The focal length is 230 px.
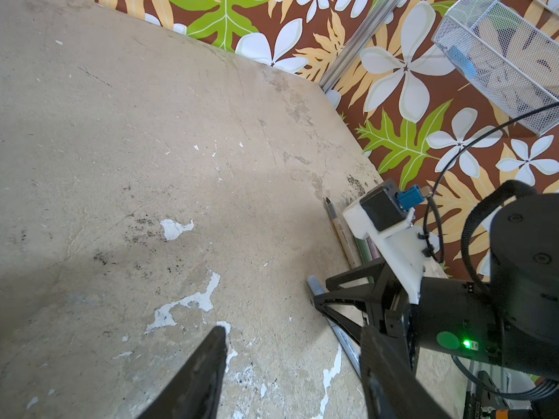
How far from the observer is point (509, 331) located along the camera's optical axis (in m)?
0.15

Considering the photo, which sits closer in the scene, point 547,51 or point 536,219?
point 536,219

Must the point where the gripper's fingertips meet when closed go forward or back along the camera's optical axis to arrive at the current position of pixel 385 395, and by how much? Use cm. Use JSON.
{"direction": "back", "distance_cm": 2.3}

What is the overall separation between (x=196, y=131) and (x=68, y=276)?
7.83 inches

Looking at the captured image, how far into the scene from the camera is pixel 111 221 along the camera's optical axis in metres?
0.21

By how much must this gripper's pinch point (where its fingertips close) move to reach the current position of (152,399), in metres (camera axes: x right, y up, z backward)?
(-0.090, -0.070, -0.071)

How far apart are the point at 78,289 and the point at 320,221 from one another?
0.28m

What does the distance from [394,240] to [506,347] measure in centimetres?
9.5

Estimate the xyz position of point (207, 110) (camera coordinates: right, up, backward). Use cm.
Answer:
(-10.3, 13.3, -34.4)

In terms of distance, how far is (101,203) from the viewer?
20.8 centimetres

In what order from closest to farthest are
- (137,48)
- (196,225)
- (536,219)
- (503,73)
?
(536,219)
(196,225)
(137,48)
(503,73)

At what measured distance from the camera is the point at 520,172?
0.47 meters

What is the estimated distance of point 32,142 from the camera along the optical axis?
20.3cm

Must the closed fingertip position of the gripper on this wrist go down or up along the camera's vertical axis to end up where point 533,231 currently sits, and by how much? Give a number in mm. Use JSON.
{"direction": "up", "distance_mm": 38}

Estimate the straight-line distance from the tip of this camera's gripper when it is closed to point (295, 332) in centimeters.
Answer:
16.9

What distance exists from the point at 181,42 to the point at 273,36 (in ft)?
0.77

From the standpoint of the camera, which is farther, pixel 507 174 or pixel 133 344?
pixel 507 174

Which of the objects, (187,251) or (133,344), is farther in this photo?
(187,251)

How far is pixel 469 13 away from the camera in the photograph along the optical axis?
45.4 centimetres

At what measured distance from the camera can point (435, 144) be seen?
57.5cm

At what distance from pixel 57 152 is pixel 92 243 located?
0.08m

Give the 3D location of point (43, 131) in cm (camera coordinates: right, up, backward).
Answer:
(-19.9, 6.2, -21.1)

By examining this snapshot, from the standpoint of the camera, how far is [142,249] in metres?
0.21

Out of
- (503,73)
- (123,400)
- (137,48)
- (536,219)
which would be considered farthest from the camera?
(503,73)

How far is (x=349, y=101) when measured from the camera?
72.4 cm

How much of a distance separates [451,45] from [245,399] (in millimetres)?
628

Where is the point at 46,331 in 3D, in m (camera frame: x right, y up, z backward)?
(-0.143, -0.070, -0.155)
